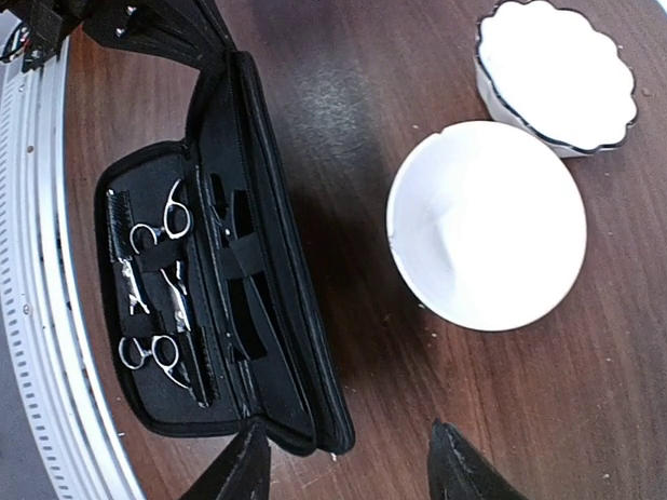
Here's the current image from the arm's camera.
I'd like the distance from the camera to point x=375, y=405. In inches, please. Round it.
About 9 inches

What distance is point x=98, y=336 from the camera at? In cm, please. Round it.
About 27 centimetres

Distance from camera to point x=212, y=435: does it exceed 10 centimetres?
Yes

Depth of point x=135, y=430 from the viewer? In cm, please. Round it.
About 25 centimetres

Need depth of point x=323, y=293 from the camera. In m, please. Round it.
About 0.25 metres

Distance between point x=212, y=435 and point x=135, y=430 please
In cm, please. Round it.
About 8 centimetres

